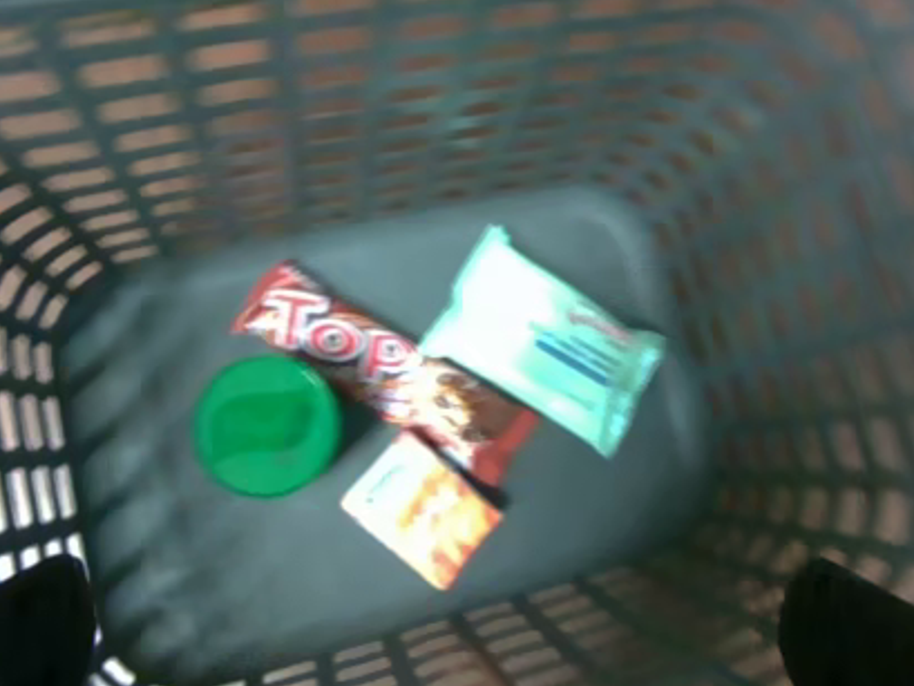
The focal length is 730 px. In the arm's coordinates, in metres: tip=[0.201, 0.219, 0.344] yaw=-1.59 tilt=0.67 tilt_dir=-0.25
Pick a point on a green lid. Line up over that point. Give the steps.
Green lid: pixel (264, 418)
Spot straight below the gripper: (323, 510)
Error right in the image ≈ -0.031 m
Error up in the image ≈ 0.043 m
Image right, in the arm's axes = (cos(yaw), sin(yaw)) = (cos(-1.59), sin(-1.59)) = (-0.019, -1.000)
Image up, in the arm's axes = (-sin(yaw), cos(yaw)) = (1.000, -0.019)
Move = error right × image right + error up × image up = -0.031 × (-0.019, -1.000) + 0.043 × (1.000, -0.019) = (0.044, 0.030) m
Target = tip + move = (0.201, 0.219) + (0.044, 0.030) = (0.245, 0.249) m
Length of the move = √(0.044² + 0.030²) = 0.053 m
Lined up to begin with (within 0.02 m)? 0.053 ≥ 0.02, so no
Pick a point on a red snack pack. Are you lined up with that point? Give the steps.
Red snack pack: pixel (423, 394)
Spot straight below the gripper: (323, 510)
Error right in the image ≈ 0.054 m
Error up in the image ≈ 0.065 m
Image right, in the arm's axes = (cos(yaw), sin(yaw)) = (cos(-1.59), sin(-1.59)) = (-0.019, -1.000)
Image up, in the arm's axes = (-sin(yaw), cos(yaw)) = (1.000, -0.019)
Move = error right × image right + error up × image up = 0.054 × (-0.019, -1.000) + 0.065 × (1.000, -0.019) = (0.064, -0.055) m
Target = tip + move = (0.201, 0.219) + (0.064, -0.055) = (0.265, 0.164) m
Length of the move = √(0.064² + (-0.055)²) = 0.084 m
Lined up (within 0.02 m)? 0.084 ≥ 0.02, so no
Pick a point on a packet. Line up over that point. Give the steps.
Packet: pixel (524, 331)
Spot straight below the gripper: (323, 510)
Error right in the image ≈ 0.112 m
Error up in the image ≈ 0.103 m
Image right, in the arm's axes = (cos(yaw), sin(yaw)) = (cos(-1.59), sin(-1.59)) = (-0.019, -1.000)
Image up, in the arm's axes = (-sin(yaw), cos(yaw)) = (1.000, -0.019)
Move = error right × image right + error up × image up = 0.112 × (-0.019, -1.000) + 0.103 × (1.000, -0.019) = (0.101, -0.114) m
Target = tip + move = (0.201, 0.219) + (0.101, -0.114) = (0.302, 0.105) m
Length of the move = √(0.101² + (-0.114)²) = 0.152 m
Lined up to begin with (within 0.02 m)? 0.152 ≥ 0.02, so no
